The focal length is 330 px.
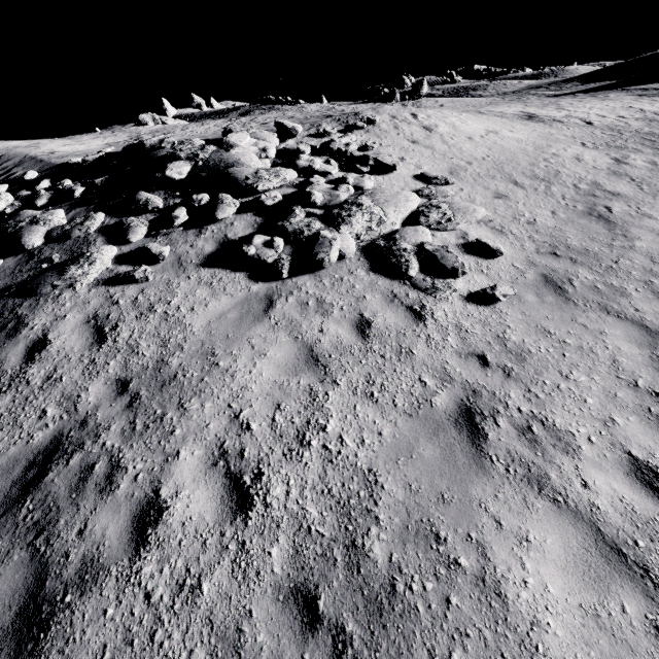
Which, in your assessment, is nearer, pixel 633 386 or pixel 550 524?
pixel 550 524

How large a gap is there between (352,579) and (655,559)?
2.99 metres

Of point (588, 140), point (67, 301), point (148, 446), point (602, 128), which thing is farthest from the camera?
point (602, 128)

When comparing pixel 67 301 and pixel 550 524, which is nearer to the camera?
pixel 550 524

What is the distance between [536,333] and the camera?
5773 mm

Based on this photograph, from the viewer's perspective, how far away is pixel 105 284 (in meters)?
7.00

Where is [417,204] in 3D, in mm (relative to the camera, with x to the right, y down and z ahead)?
(2342, -3328, 8766)

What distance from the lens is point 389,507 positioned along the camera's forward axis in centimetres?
378

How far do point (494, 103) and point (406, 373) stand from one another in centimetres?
4030

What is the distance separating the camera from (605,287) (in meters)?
6.62

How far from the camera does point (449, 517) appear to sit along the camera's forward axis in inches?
143

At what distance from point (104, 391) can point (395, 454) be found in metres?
4.61

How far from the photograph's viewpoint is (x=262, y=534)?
12.0ft

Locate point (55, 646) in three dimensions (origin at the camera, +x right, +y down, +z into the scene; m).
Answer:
(-2.55, 2.94, 3.06)

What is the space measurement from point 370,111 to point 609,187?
425 inches

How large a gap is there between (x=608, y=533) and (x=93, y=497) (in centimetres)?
583

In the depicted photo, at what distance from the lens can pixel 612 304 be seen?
20.5ft

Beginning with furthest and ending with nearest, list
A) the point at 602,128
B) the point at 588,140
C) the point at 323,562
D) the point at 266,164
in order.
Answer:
the point at 602,128, the point at 588,140, the point at 266,164, the point at 323,562

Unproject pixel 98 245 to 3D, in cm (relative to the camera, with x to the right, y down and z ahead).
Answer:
(-559, -203, 797)

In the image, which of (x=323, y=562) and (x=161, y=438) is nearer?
(x=323, y=562)

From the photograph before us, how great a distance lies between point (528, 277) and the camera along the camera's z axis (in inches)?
277

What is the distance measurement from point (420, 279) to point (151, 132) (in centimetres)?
2891

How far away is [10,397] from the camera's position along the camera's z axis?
17.1 feet
